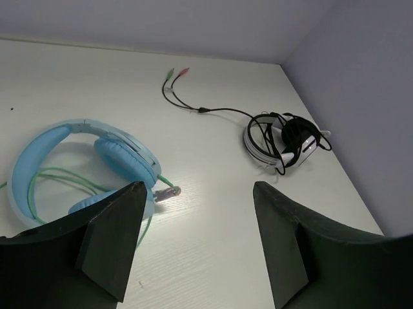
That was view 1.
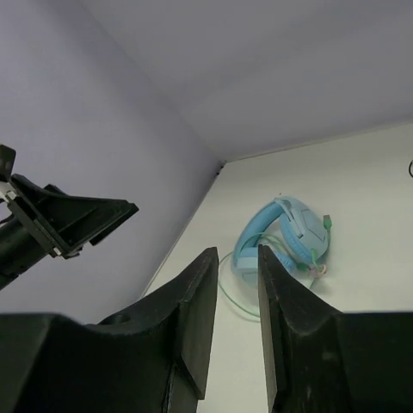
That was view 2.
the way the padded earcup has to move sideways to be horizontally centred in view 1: right.
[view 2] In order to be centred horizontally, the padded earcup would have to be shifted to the left.
